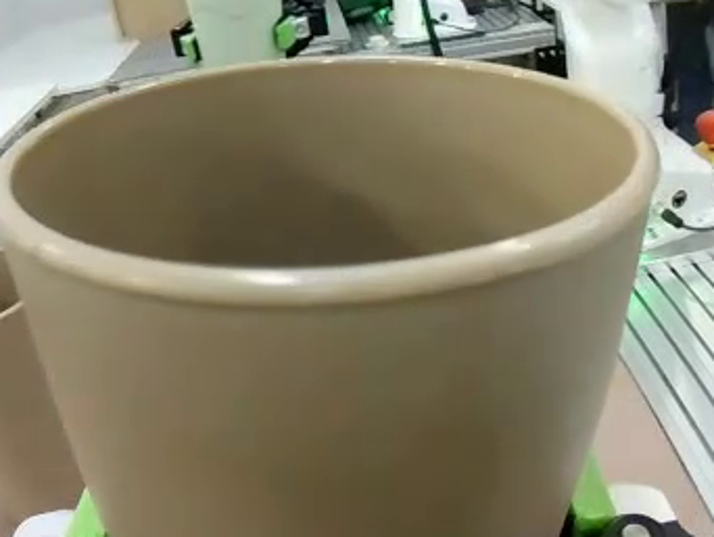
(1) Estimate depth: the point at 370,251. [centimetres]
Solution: Approximately 12.6 centimetres.
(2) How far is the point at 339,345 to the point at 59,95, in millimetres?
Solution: Approximately 1858 millimetres.
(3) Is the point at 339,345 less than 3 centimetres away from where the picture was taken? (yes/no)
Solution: No.
